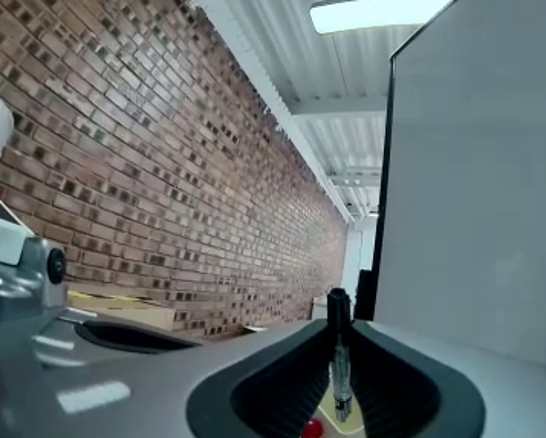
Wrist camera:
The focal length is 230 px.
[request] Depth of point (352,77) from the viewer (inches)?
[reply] In this image, the depth of point (352,77) is roughly 76.4 in.
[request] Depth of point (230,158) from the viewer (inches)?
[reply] In this image, the depth of point (230,158) is roughly 67.6 in.
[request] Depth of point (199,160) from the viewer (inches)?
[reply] In this image, the depth of point (199,160) is roughly 58.2 in.
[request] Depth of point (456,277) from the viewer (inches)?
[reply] In this image, the depth of point (456,277) is roughly 8.5 in.
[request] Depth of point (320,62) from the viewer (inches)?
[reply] In this image, the depth of point (320,62) is roughly 74.6 in.
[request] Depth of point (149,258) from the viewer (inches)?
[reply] In this image, the depth of point (149,258) is roughly 48.8 in.
